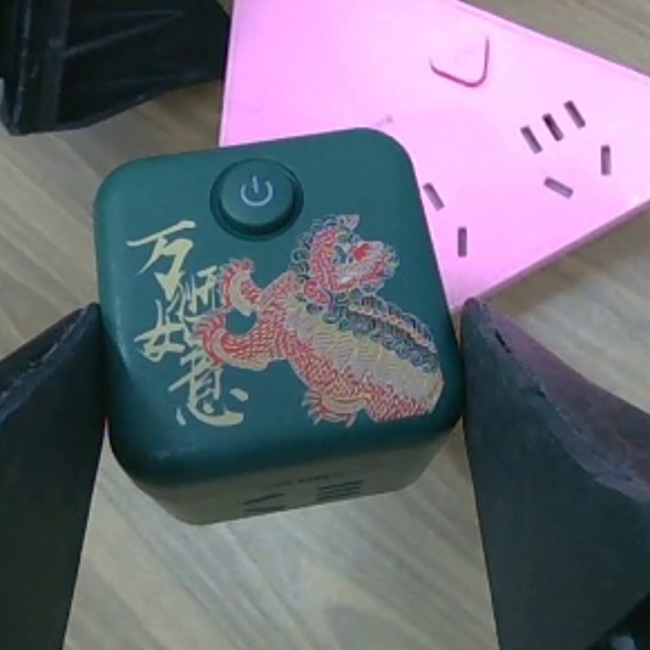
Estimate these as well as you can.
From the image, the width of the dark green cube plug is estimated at 0.05 m.
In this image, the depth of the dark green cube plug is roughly 0.14 m.
